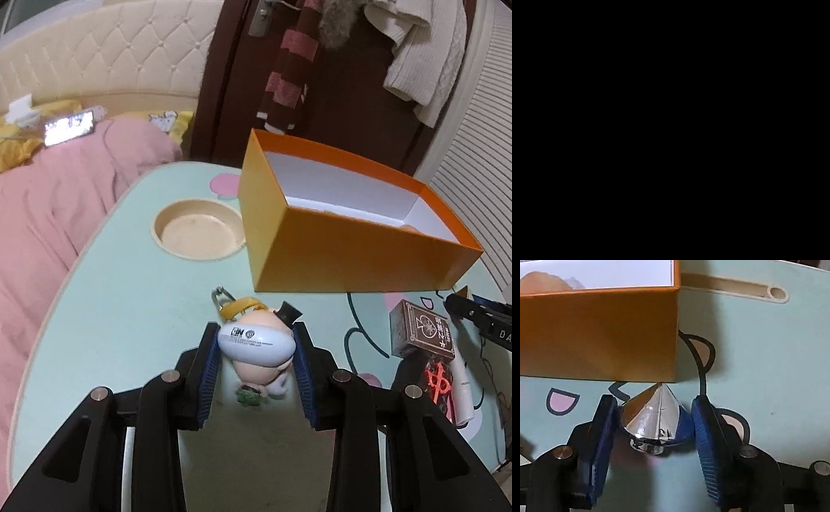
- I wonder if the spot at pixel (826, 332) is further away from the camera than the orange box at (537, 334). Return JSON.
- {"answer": true}
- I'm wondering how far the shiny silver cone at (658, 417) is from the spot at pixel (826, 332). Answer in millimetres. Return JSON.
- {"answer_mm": 140}
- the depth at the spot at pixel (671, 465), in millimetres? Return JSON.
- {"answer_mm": 122}
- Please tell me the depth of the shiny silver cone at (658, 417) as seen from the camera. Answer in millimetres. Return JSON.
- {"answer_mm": 112}
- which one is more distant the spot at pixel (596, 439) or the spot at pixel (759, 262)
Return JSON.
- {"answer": "spot at pixel (759, 262)"}
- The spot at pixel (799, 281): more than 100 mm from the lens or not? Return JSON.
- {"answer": true}
